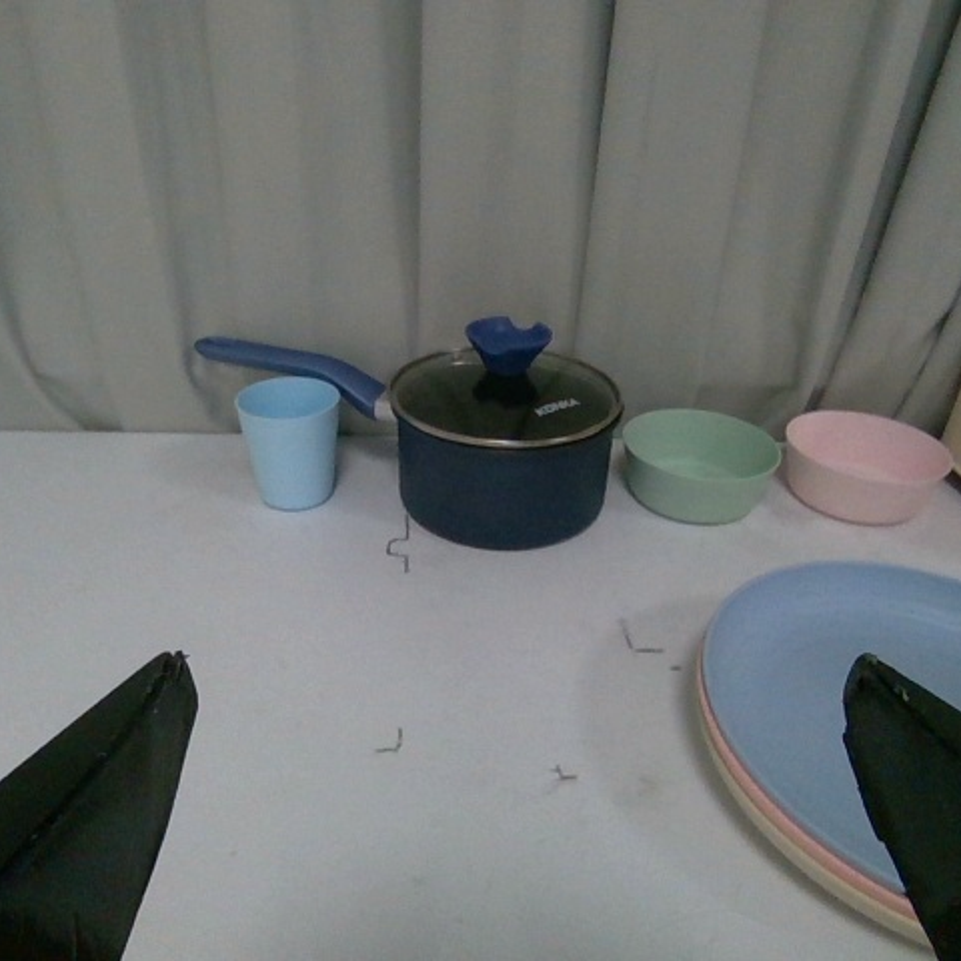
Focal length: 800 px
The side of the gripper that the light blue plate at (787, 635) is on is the right.
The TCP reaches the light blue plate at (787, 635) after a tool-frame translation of 199 mm right, 233 mm down and 280 mm forward.
